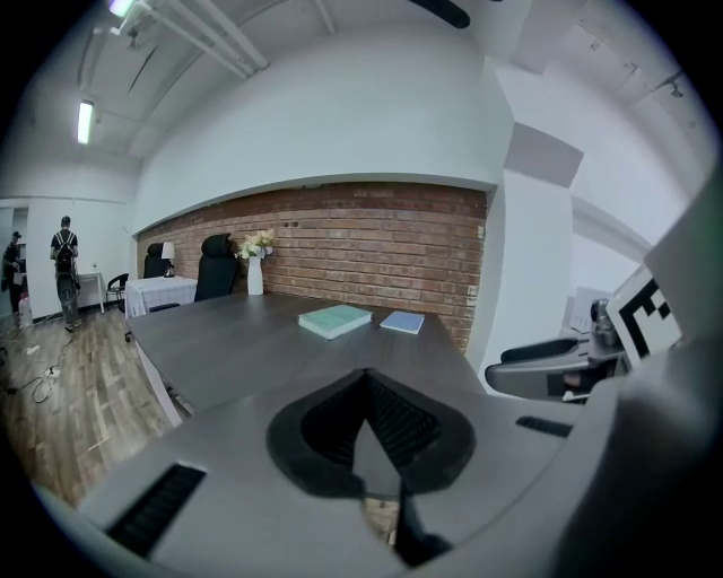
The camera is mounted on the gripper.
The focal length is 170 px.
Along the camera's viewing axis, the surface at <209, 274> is 100 centimeters out.
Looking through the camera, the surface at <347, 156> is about 70 centimeters away.
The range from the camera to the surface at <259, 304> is 78 centimeters.
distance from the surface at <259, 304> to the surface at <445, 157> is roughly 113 centimeters
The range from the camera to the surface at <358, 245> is 89 centimeters.
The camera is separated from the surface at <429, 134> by 61 centimeters.
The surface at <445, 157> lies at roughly 62 centimeters from the camera.
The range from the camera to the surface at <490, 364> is 63 centimeters.
